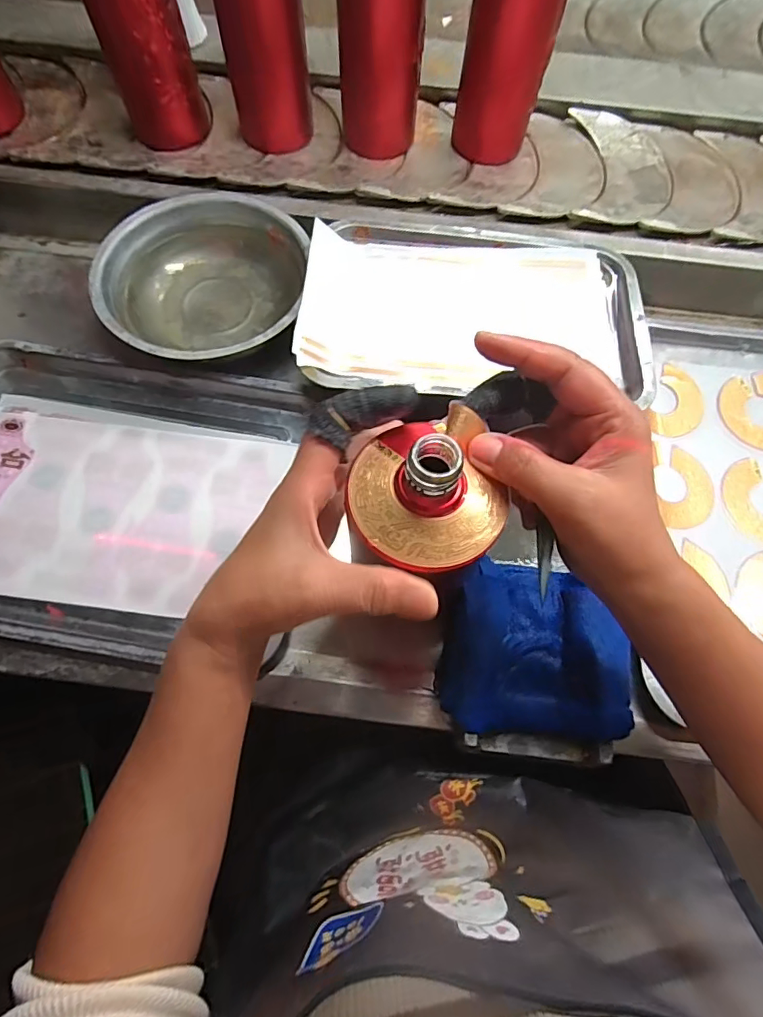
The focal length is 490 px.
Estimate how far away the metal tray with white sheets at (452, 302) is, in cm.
45.8
